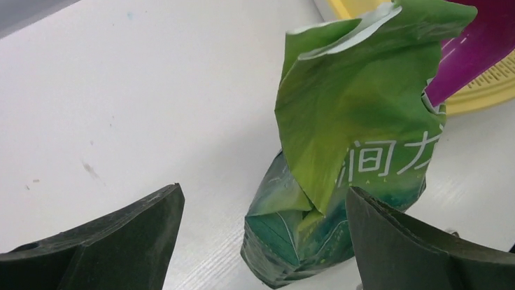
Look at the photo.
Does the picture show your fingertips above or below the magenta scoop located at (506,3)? below
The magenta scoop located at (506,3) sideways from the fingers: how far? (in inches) right by 6.0
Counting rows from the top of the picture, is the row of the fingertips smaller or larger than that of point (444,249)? smaller
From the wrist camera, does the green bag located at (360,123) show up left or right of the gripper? right
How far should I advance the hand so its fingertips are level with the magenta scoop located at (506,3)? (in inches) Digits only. 4.6
